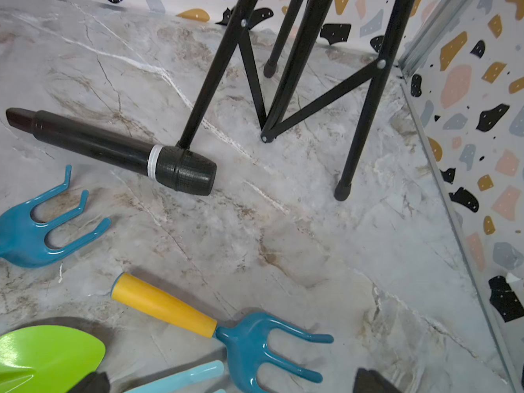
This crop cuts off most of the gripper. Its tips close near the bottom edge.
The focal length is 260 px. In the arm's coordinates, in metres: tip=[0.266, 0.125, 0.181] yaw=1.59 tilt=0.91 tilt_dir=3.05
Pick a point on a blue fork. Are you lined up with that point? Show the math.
Blue fork: at (18, 238)
Where the gripper would land if lowered straight down: (210, 374)
Gap right in the image ≈ -0.191 m
Gap up in the image ≈ 0.109 m
Image right, in the arm's axes = (cos(yaw), sin(yaw)) = (cos(1.59), sin(1.59)) = (-0.019, 1.000)
Image up, in the arm's axes = (-sin(yaw), cos(yaw)) = (-1.000, -0.019)
Move = gap right × image right + gap up × image up = -0.191 × (-0.019, 1.000) + 0.109 × (-1.000, -0.019) = (-0.105, -0.193) m
Goal = tip + move = (0.266, 0.125) + (-0.105, -0.193) = (0.161, -0.068) m
Distance to move = √((-0.105)² + (-0.193)²) = 0.220 m
Lined up (within 0.02 m)? 0.220 ≥ 0.02, so no
